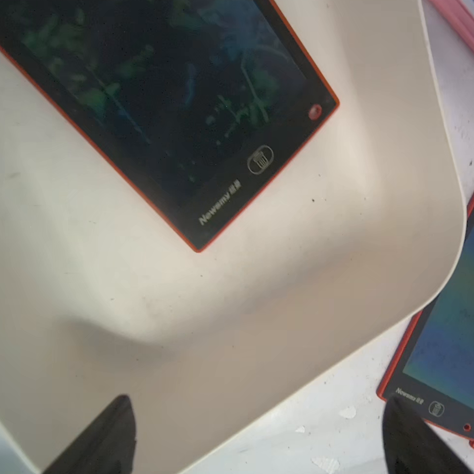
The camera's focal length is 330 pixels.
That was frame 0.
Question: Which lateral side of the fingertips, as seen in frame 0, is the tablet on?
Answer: left

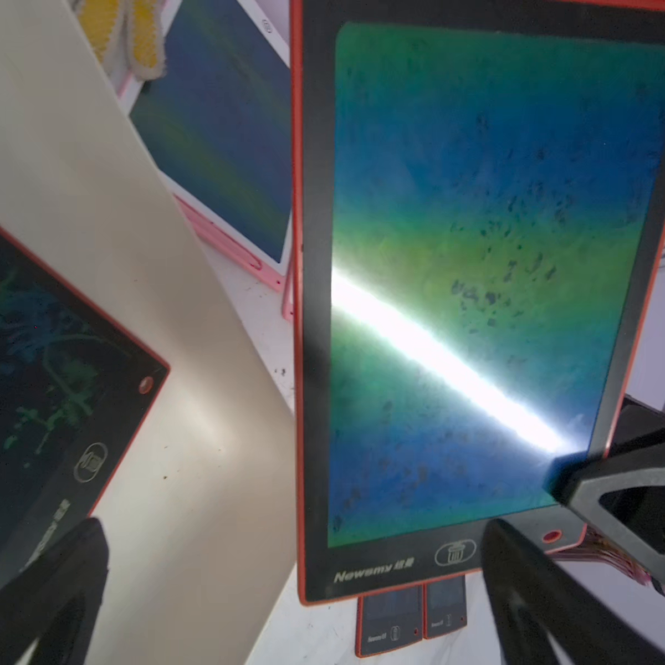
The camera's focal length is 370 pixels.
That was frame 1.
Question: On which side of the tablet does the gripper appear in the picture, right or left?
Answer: left

